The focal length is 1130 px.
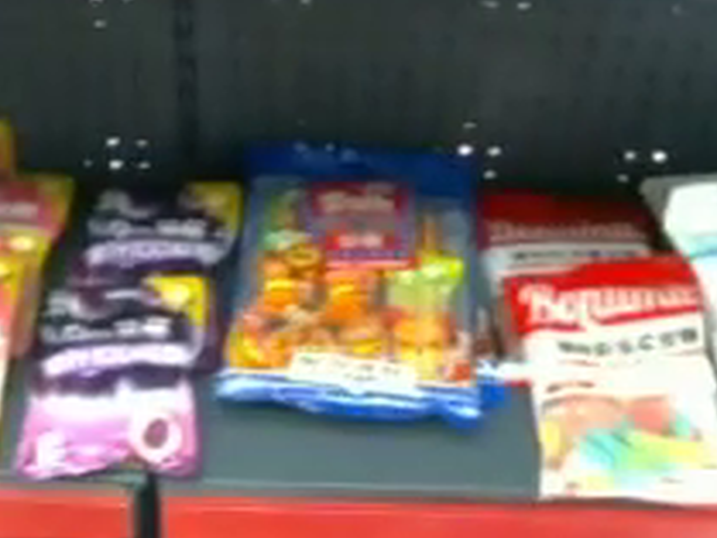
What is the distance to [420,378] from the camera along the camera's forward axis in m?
0.669

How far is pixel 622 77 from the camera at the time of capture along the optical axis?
2.598ft

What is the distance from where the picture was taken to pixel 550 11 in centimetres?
75.7

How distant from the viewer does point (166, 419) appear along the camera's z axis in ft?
2.121

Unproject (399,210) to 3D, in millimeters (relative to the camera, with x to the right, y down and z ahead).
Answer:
(26, -38, 770)

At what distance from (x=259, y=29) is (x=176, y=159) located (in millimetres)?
120

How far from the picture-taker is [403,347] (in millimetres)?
684

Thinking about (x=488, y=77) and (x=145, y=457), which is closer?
(x=145, y=457)

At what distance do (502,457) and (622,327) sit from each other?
4.29 inches

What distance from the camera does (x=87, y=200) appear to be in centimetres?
80.6

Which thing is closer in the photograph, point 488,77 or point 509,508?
point 509,508

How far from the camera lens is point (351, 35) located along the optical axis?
2.498 ft

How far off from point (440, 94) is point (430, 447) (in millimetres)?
260

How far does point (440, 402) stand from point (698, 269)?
19.6 cm

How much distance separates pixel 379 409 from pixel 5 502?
0.222 meters

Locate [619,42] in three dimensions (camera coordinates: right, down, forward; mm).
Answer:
(169, -147, 775)

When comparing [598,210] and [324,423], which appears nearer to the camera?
[324,423]

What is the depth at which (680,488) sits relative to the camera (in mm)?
657

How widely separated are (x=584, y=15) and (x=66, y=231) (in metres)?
0.376

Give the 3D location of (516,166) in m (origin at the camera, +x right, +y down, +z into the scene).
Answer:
(0.112, -0.073, 0.839)

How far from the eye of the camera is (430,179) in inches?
31.53
